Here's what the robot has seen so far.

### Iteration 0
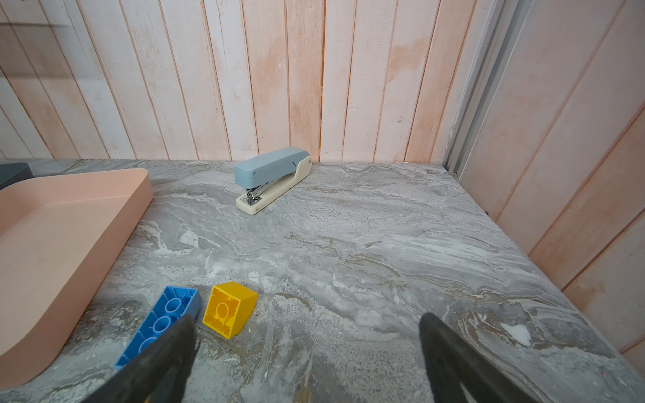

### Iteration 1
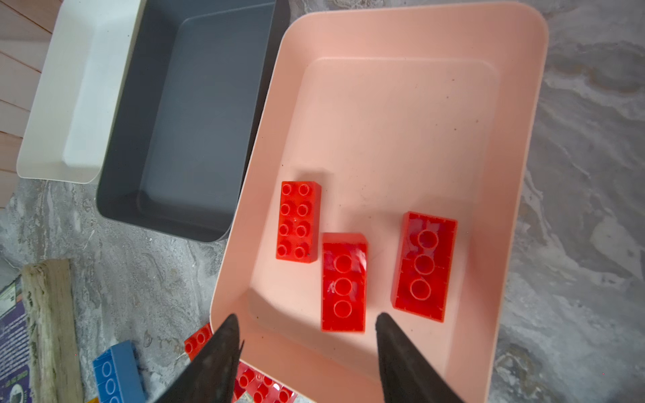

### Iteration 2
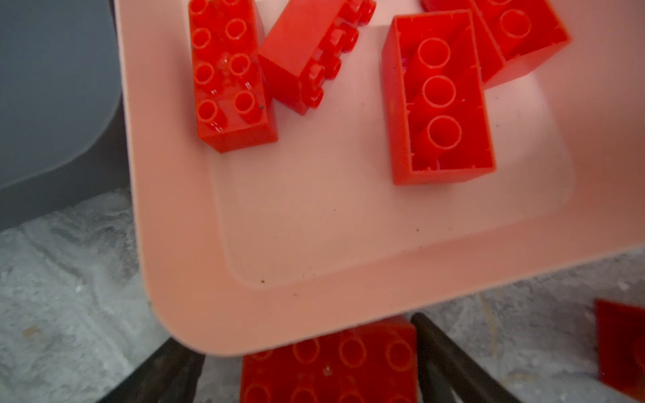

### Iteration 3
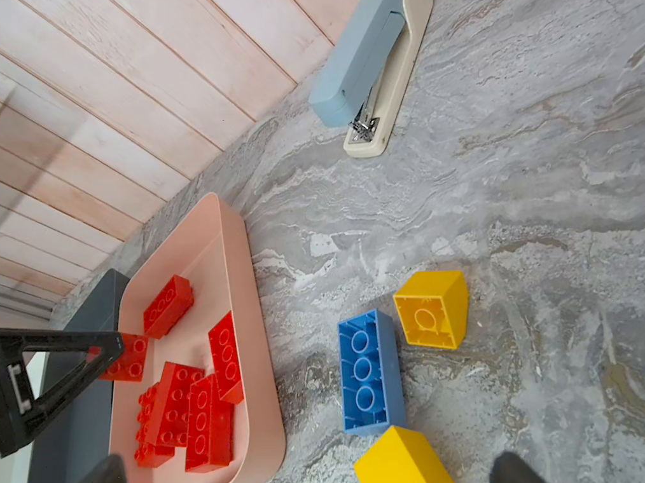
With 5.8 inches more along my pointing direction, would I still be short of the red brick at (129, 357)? Yes
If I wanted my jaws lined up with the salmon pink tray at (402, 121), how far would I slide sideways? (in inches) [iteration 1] Right: 3.4 inches
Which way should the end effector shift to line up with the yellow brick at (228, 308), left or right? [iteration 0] Left
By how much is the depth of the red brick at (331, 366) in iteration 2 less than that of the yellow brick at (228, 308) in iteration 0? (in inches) 4.6 inches
